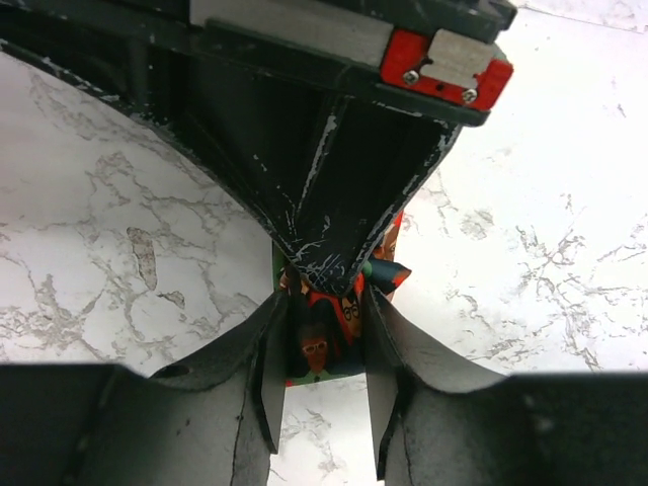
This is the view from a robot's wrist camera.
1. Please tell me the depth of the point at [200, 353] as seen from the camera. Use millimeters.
85 millimeters
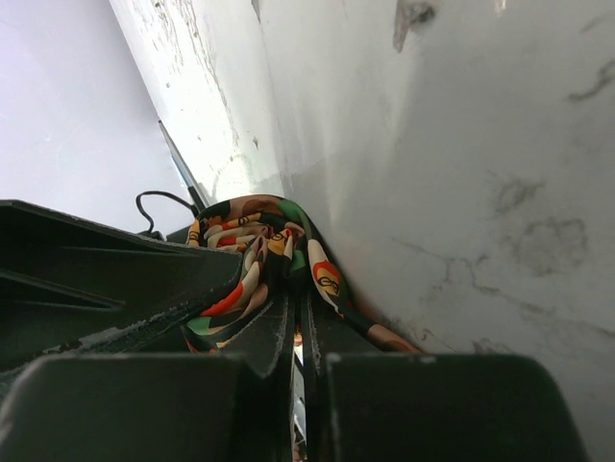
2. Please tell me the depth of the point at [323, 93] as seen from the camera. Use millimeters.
80 millimeters
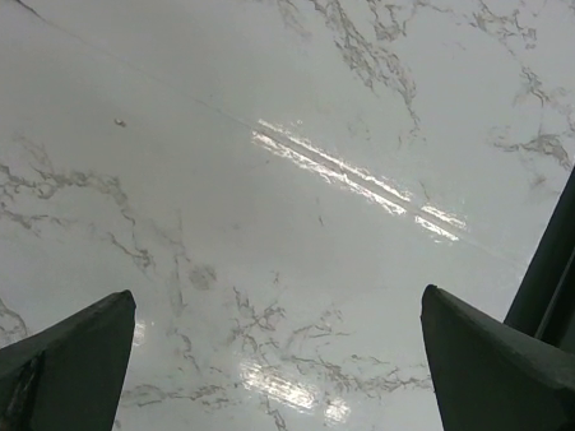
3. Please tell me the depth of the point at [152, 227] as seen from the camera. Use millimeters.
246 millimeters
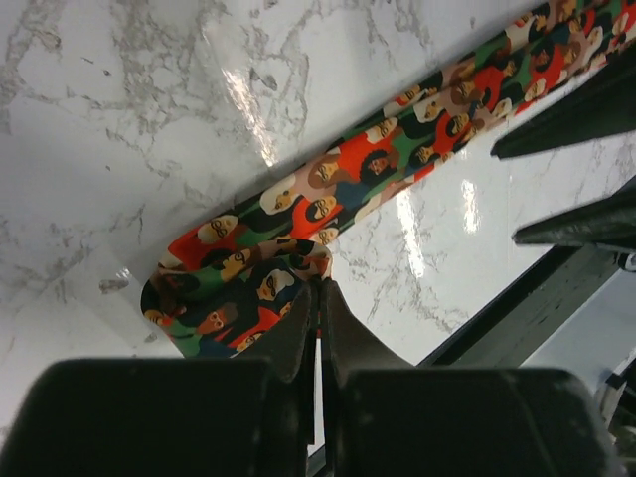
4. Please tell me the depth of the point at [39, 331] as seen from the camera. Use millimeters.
148 millimeters
